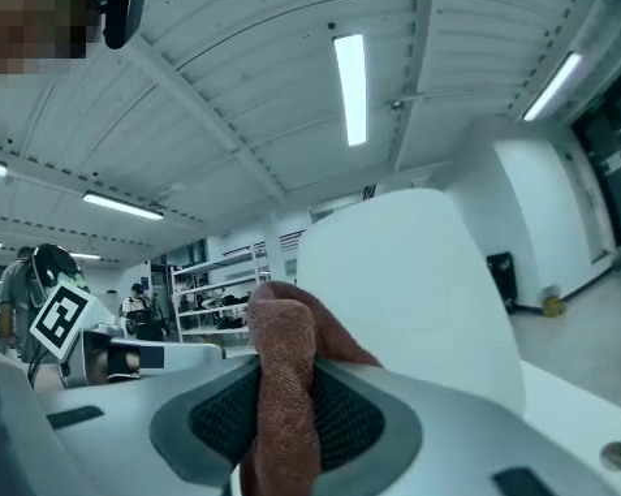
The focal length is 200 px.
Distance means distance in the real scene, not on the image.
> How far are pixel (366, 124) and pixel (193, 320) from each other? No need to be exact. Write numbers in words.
four hundred eighty-nine centimetres
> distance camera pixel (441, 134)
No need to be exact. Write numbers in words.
two hundred fifty-eight centimetres
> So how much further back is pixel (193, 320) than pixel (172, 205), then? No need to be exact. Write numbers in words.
ninety-nine centimetres
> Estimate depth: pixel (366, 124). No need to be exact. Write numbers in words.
one hundred seventy-four centimetres
